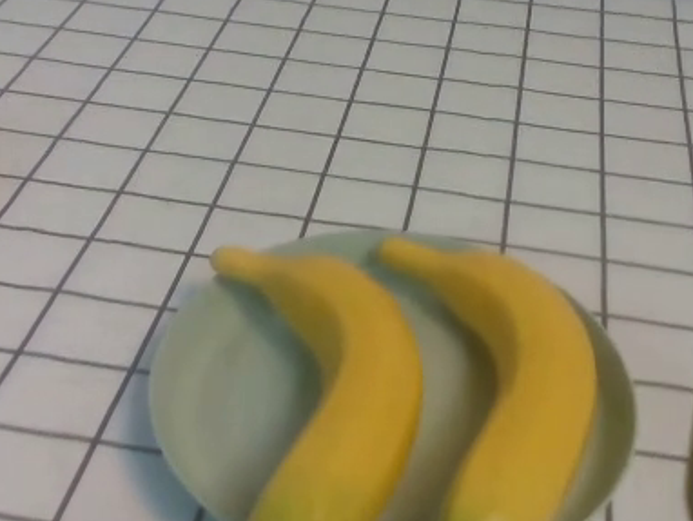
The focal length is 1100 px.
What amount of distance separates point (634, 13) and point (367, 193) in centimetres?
30.4

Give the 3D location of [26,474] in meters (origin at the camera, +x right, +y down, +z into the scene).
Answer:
(-0.121, 0.081, 0.424)

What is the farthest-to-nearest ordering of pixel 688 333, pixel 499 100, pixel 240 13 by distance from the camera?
pixel 240 13, pixel 499 100, pixel 688 333

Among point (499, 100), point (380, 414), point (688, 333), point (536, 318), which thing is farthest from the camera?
point (499, 100)

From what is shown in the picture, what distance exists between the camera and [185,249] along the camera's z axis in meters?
0.536

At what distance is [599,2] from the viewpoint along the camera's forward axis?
0.781 metres

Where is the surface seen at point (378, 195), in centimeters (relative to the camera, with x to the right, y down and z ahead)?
(1.7, -3.4, 57.8)

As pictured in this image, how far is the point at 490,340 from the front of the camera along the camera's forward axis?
45.6 cm

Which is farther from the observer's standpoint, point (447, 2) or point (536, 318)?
point (447, 2)

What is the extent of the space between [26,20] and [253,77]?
0.542ft

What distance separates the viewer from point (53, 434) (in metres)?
0.440

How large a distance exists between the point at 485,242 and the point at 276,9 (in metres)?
0.285

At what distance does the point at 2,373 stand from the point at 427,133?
27.7cm

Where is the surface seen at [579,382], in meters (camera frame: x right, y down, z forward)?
(0.087, 0.045, 0.412)

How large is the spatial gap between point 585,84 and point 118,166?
0.962ft

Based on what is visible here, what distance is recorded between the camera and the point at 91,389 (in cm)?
46.0

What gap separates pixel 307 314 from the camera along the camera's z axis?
1.495 feet

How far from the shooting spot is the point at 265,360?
1.543 feet

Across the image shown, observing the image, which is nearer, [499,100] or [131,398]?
[131,398]

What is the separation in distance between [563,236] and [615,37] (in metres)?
0.240

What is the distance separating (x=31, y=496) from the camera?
416 mm

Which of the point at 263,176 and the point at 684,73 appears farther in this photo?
the point at 684,73

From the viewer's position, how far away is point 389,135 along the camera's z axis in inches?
24.61
